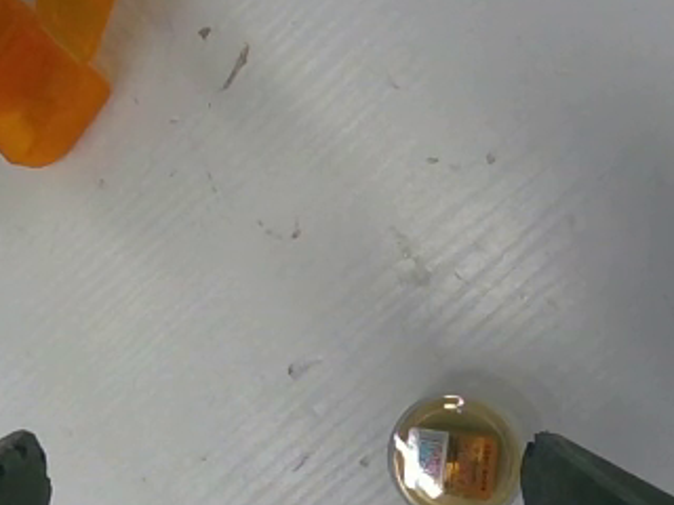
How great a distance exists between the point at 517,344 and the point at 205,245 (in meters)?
0.104

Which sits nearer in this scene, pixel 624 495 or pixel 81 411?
pixel 624 495

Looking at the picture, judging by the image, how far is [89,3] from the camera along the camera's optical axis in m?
0.251

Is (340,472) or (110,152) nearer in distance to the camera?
(340,472)

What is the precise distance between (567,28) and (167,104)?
4.94 inches

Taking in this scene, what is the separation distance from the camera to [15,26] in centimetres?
26.6

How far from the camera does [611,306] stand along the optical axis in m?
0.234

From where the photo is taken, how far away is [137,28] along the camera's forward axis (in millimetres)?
279

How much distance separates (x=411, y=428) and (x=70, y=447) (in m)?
0.126

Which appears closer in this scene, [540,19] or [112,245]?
[540,19]

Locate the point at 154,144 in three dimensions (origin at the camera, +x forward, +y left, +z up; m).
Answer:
(0.276, 0.061, 0.036)

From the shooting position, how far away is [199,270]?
0.883 ft

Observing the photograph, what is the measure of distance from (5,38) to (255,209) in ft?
0.320

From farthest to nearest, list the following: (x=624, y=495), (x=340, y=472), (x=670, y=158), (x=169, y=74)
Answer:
(x=169, y=74), (x=340, y=472), (x=670, y=158), (x=624, y=495)

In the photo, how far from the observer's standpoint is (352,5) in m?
0.259

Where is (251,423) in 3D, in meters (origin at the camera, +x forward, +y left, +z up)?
(0.262, 0.028, -0.056)

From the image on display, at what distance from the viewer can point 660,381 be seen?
229 mm

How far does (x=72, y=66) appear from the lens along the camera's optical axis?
0.262 metres

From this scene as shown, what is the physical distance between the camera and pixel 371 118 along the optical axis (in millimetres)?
256

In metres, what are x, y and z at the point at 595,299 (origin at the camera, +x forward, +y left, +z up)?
(0.235, -0.073, -0.014)

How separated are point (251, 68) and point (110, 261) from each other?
0.262ft

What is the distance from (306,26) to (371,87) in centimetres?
2.9

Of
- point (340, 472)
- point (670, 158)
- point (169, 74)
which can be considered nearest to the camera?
point (670, 158)
